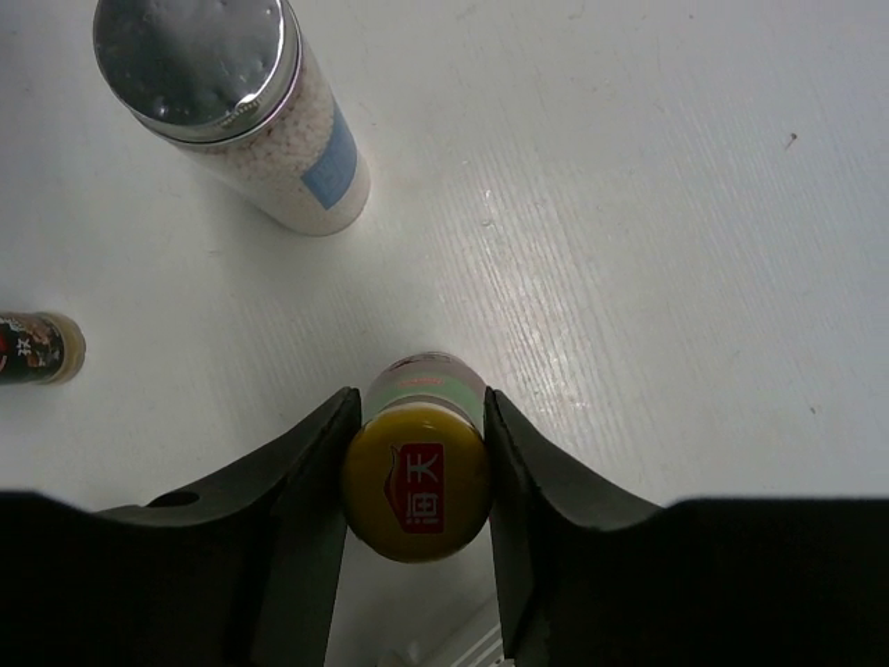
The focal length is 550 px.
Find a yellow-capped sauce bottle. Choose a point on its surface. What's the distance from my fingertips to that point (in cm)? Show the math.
Where the fingertips would meet: at (421, 402), depth ~ 14.9 cm
Yellow-capped sauce bottle: at (414, 468), depth ~ 11.2 cm
Ahead = object depth - fingertip depth = 11.2 - 14.9 = -3.7 cm
Right of the fingertips ~ 0.0 cm
Down from the fingertips ~ 1.0 cm
Total distance = sqrt(ahead**2 + right**2 + down**2) = sqrt((-3.7)**2 + 0.0**2 + 1.0**2) = 3.8 cm
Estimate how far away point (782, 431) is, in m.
0.30
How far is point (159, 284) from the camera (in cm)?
30.4
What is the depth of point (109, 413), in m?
0.30
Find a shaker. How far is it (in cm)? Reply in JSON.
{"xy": [220, 75], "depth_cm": 15.4}
